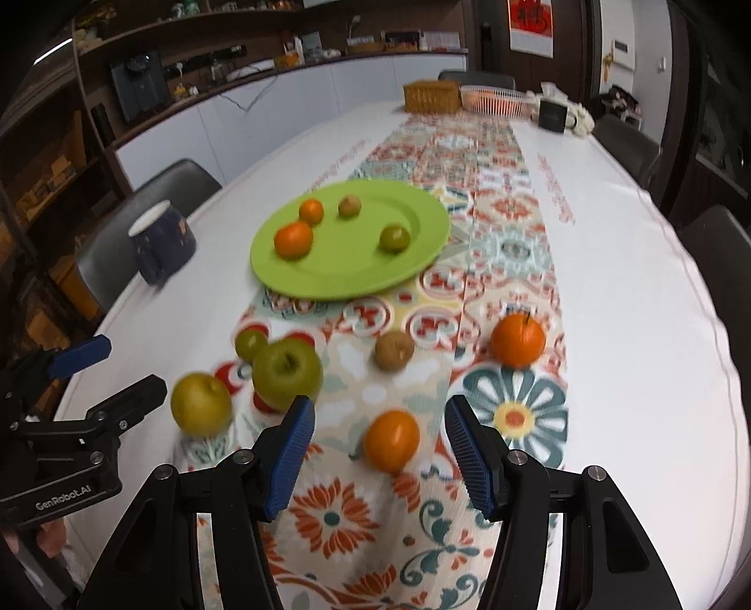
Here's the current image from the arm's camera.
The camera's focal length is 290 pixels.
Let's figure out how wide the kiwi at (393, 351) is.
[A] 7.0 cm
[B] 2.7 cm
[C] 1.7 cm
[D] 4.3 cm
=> B
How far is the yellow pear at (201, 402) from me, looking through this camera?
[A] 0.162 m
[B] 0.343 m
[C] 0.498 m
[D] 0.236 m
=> A
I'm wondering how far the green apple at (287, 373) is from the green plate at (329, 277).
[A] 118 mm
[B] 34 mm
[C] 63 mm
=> A
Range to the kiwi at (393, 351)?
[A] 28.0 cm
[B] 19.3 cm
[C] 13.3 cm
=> B
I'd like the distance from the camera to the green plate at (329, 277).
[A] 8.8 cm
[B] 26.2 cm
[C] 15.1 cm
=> B
